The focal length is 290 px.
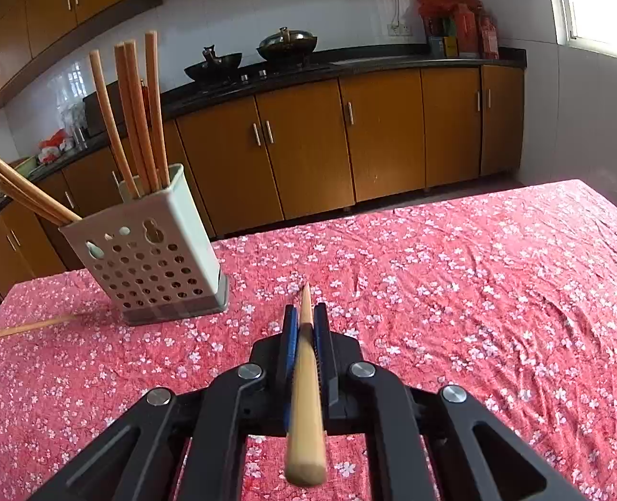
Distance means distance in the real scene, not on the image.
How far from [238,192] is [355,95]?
72.2 cm

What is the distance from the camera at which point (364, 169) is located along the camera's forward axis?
4.626 feet

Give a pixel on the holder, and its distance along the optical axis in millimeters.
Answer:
(154,259), 239 millimeters

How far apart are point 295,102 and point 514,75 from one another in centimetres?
126.7

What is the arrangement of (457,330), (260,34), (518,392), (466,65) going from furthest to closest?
(260,34) → (466,65) → (457,330) → (518,392)

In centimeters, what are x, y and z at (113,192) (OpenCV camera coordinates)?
(-100.0, -28.9, 125.8)

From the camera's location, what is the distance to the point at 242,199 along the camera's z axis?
141.5 centimetres

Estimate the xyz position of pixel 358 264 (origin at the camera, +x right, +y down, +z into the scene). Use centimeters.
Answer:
(5.4, 1.5, 31.4)

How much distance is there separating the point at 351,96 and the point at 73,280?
1.24 metres

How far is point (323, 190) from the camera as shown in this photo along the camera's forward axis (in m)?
1.45

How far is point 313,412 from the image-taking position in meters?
0.06

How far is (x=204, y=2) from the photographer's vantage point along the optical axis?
1196 millimetres

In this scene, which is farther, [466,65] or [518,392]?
[466,65]

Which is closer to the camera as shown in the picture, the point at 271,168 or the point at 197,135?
the point at 197,135

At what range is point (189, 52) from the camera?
4.498 feet

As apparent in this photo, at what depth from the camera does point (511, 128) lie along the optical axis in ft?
4.35

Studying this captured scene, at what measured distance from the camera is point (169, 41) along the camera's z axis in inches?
51.37

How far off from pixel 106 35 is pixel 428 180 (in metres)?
2.21
